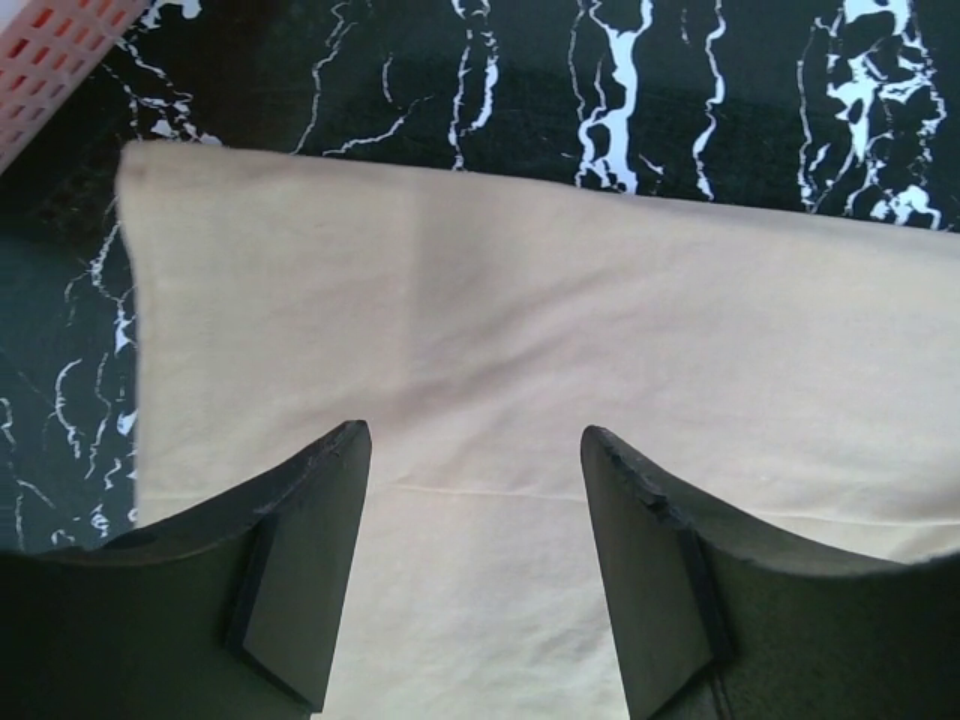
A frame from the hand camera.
Suppose the gripper extends 0.04 metres forward. Do the fingertips end up short of the point level with the basket at (54, 41)?
a. Yes
b. No
a
if the gripper stays where it is, does the basket at (54, 41) have to go left to line up with it?
a. No
b. Yes
a
To bring the basket at (54, 41) over to the tan cloth at (482, 315), does the robot need to move it down or up in the image?
a. down
b. up
a
which way does the basket at (54, 41) need to move to get to the tan cloth at (482, 315)? left or right?
a. right
b. left
a
hey, quick one: if someone slid the basket at (54, 41) over to the tan cloth at (482, 315), would it be getting closer to the camera or farther from it?
a. farther
b. closer
a
